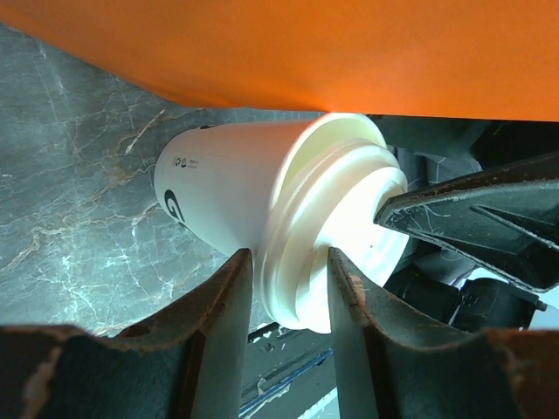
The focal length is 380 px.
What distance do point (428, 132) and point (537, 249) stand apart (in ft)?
0.25

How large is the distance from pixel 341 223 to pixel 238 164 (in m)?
0.05

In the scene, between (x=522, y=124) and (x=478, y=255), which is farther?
(x=522, y=124)

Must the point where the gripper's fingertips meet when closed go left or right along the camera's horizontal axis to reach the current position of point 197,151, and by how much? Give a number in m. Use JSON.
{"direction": "left", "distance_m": 0.042}

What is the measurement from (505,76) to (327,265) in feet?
0.28

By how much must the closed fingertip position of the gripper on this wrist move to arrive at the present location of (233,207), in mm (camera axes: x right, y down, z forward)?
(-22, -20, 1)

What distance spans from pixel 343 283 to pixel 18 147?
0.16 m

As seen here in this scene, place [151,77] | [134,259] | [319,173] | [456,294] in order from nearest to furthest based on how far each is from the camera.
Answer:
[319,173]
[151,77]
[134,259]
[456,294]

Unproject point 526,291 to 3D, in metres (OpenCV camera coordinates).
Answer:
(0.263, 0.088, 0.390)

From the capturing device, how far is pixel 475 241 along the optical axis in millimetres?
160

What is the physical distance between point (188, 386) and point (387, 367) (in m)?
0.03

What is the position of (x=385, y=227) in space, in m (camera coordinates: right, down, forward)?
(0.045, 0.008, 0.159)

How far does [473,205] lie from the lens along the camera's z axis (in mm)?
145

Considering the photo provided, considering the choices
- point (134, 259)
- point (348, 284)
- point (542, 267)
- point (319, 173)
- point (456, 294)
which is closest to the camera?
point (348, 284)

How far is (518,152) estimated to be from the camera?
0.619 feet

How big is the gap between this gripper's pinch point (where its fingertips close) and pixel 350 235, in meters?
0.03

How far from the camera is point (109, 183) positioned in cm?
20.2

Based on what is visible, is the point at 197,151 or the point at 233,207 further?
the point at 197,151

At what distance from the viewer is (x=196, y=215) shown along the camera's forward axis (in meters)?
0.18

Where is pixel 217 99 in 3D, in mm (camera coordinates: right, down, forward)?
(-30, -54, 188)

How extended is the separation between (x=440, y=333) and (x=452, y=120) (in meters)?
0.15

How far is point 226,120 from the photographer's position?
0.811 feet

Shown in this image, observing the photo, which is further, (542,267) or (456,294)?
(456,294)

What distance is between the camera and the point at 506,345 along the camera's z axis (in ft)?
0.11

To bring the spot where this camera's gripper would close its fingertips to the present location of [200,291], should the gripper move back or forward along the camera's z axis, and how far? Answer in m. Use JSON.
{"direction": "back", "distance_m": 0.047}

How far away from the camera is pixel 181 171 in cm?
18.8

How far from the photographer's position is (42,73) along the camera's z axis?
17.1 centimetres
